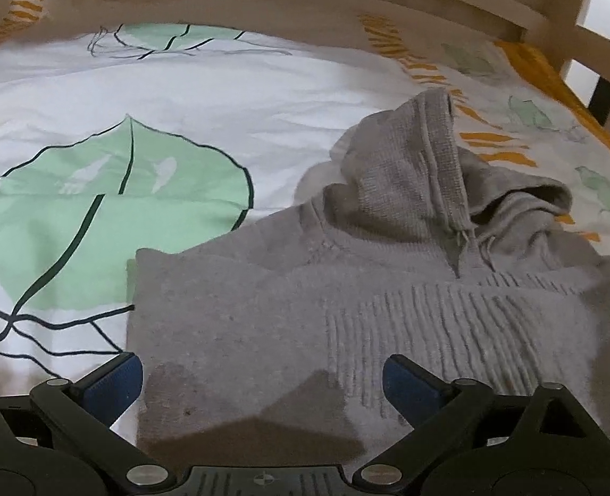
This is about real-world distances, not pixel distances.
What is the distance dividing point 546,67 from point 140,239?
1023 mm

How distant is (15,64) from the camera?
1.415 feet

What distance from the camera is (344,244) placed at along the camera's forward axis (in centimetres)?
23.5

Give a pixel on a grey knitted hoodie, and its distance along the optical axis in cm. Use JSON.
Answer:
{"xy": [374, 296], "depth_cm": 21.1}

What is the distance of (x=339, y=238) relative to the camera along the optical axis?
0.238 meters

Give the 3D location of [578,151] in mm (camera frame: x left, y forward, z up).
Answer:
(-456, 533, 164)

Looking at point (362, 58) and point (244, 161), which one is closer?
point (244, 161)

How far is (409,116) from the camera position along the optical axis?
9.65 inches

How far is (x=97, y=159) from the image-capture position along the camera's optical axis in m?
0.300

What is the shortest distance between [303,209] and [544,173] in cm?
35.3

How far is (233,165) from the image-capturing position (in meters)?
0.324

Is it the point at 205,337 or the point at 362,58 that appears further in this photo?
the point at 362,58

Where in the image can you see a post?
(608, 72)

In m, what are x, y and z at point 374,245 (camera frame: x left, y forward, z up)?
(-0.042, 0.239, 0.002)

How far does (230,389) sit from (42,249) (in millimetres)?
154

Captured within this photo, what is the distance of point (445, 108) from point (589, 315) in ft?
0.600

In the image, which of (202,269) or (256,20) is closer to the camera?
(202,269)

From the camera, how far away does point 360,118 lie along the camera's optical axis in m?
0.424

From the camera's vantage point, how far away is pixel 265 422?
0.487ft
